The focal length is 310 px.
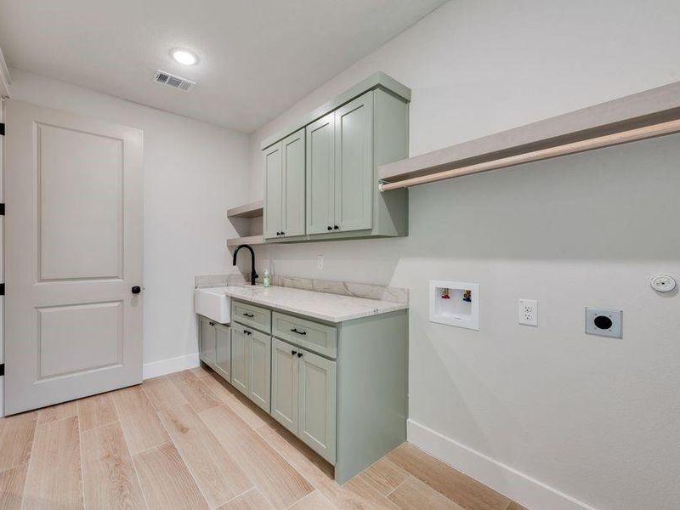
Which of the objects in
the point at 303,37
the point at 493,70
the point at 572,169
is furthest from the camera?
the point at 303,37

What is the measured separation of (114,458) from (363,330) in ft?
5.54

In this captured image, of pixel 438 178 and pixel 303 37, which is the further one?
pixel 303 37

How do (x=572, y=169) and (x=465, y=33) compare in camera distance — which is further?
(x=465, y=33)

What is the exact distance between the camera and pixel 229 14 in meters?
1.90

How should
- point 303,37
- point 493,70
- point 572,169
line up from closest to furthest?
1. point 572,169
2. point 493,70
3. point 303,37

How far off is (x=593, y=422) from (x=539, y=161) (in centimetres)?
118

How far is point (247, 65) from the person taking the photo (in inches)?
95.4

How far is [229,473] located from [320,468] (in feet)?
1.68

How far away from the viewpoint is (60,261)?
2402mm

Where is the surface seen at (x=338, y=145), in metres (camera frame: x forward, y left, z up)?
(2.08, 0.02, 0.73)

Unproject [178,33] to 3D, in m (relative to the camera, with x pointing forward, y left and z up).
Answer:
(2.04, 1.10, 1.50)

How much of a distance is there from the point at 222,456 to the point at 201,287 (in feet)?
6.22

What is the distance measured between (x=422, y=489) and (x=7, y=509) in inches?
80.3

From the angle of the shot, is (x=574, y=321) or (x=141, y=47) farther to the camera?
(x=141, y=47)

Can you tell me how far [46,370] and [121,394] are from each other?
0.58 metres

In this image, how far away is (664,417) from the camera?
4.06 ft

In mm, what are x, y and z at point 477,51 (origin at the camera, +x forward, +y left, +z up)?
(1759, -755, 1130)

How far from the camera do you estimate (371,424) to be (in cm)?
182

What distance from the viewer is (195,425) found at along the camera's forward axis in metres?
2.16

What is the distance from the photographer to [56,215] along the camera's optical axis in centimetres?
238

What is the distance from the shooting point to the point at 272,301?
6.89 feet

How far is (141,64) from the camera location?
7.71ft
